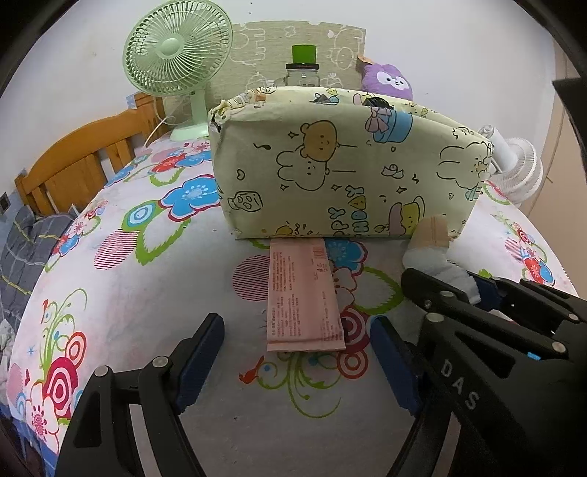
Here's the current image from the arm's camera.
Q: Please report the distance between the lens and the flat pink packet at pixel x=300, y=294. Use millimeters.
A: 125 millimeters
Q: Of the spot at pixel x=372, y=414 and the pale green cartoon-print fabric box at pixel x=331, y=166, which is a longer way from the camera?
A: the pale green cartoon-print fabric box at pixel x=331, y=166
Q: Estimate the camera's range to the spot at pixel x=156, y=287. Use millimeters.
A: 140 millimeters
Q: please estimate depth for the spot at pixel x=393, y=301
Use millimeters.
A: 133 millimeters
Q: The spot at pixel x=303, y=241 nearer to the lens than the spot at pixel x=429, y=160? (yes/no)
A: no
